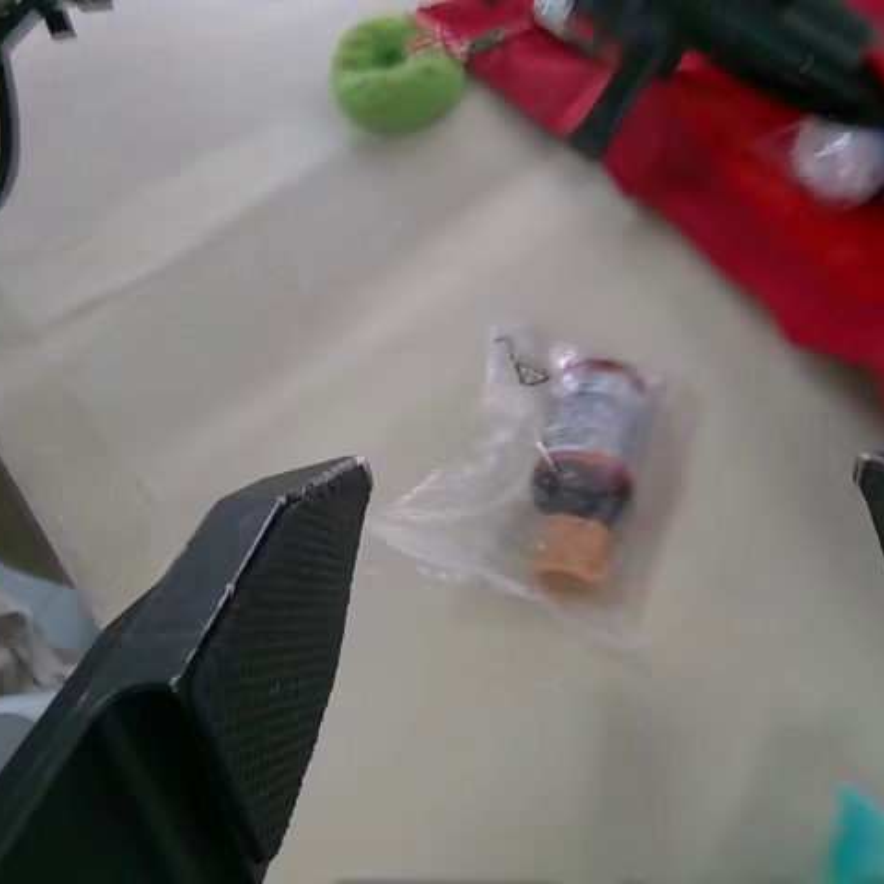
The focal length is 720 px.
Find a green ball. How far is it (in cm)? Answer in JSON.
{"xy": [393, 93], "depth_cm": 30.8}
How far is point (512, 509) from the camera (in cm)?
21.2
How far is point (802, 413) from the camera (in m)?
0.219
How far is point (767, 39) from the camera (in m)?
0.214
